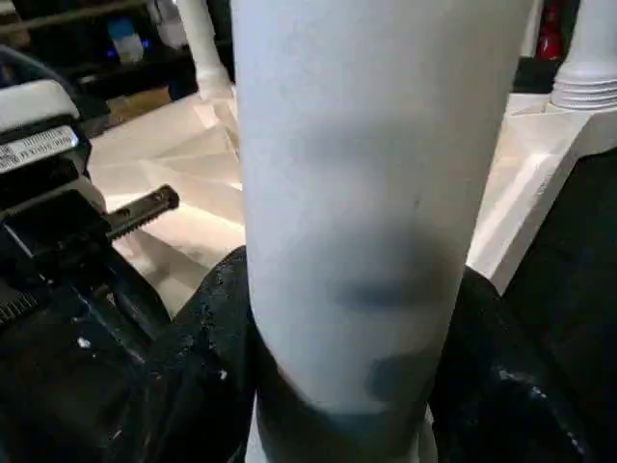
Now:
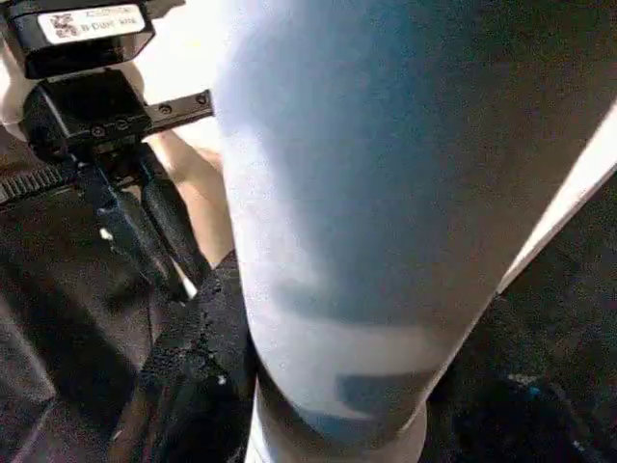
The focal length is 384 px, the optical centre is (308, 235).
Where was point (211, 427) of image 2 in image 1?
on the gripper
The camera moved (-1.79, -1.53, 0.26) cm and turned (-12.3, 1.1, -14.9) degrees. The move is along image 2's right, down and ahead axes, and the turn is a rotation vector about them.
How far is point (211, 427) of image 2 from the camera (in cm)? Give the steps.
Same point in image 1: it moves with the camera, so can't triangulate
Estimated depth ≈ 6.2 cm
